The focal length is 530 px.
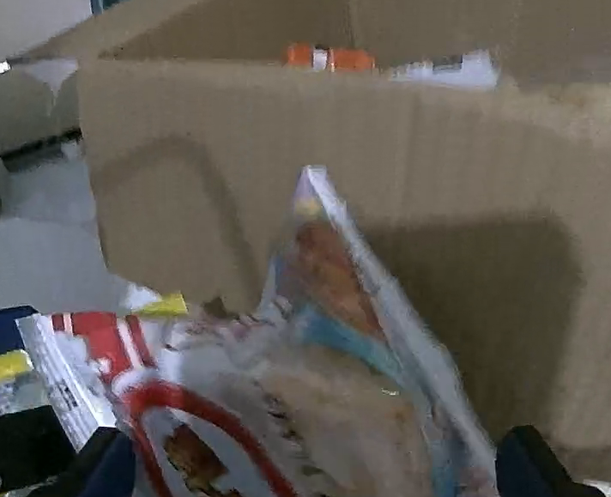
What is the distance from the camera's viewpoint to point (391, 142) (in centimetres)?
14.1

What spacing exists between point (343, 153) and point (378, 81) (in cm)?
2.4

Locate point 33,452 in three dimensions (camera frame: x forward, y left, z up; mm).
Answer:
(107, 65, -47)

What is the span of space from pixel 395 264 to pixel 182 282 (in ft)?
0.342

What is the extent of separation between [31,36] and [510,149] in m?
0.443

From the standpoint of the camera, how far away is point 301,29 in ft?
1.115

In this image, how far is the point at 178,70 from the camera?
176 mm

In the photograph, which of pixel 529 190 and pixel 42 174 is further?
pixel 42 174

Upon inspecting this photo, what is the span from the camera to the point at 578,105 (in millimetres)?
118

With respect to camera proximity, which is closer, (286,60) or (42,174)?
(286,60)

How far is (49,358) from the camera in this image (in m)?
0.114

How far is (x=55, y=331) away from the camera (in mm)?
116

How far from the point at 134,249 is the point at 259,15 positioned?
16.8 cm

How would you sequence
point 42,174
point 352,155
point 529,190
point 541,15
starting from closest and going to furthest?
point 529,190, point 352,155, point 541,15, point 42,174

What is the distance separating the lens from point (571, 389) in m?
0.141

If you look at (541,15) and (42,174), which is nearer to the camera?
(541,15)

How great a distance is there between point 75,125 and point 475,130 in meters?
0.392

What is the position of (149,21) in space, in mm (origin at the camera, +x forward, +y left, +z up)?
(247, 80, 117)

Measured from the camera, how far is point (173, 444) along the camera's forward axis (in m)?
0.102

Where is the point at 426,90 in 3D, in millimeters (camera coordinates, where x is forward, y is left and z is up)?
(132, -31, 42)

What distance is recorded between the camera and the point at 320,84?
147 millimetres

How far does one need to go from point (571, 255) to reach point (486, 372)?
0.050 meters

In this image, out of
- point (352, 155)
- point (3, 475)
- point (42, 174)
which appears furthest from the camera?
point (42, 174)
